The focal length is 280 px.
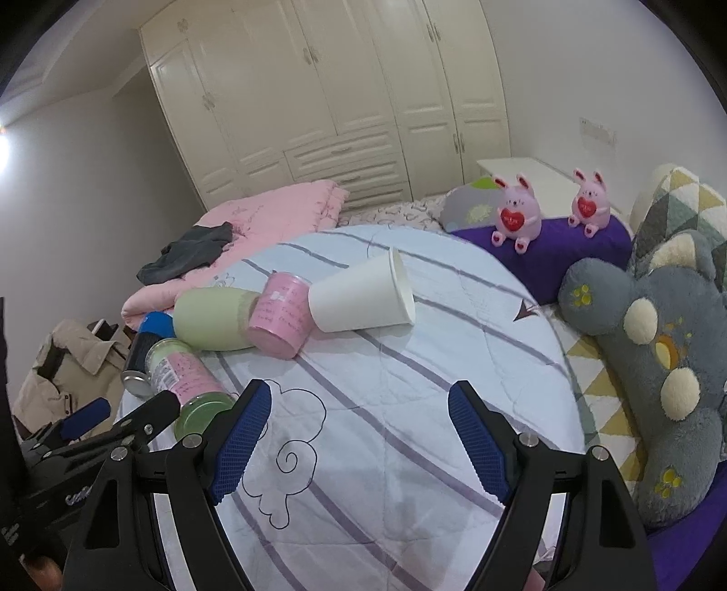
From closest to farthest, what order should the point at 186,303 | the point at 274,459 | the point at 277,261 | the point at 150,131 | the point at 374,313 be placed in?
the point at 274,459
the point at 374,313
the point at 186,303
the point at 277,261
the point at 150,131

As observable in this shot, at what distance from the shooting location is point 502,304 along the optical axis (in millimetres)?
252

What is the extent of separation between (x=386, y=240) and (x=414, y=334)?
0.610 feet

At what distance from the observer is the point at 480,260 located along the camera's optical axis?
1.026 ft

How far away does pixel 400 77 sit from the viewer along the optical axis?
1316 millimetres

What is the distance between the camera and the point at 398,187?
6.076 ft

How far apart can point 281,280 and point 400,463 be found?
0.200m

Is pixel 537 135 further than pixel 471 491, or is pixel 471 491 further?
pixel 537 135

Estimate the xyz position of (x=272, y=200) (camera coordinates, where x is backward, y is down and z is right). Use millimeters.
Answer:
(-1295, -562, -435)

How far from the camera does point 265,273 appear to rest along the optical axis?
419 millimetres

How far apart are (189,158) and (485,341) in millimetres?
2387

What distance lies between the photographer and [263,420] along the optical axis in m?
0.106

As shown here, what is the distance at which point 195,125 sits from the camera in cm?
149.6

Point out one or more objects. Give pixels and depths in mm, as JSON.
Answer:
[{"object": "white paper cup", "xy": [358, 296], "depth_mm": 245}]

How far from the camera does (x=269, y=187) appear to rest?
1.884 metres

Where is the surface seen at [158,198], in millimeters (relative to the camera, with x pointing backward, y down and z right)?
(-2477, -1324, -2343)

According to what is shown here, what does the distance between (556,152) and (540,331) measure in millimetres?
1488

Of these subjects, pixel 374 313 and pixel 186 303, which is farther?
pixel 186 303
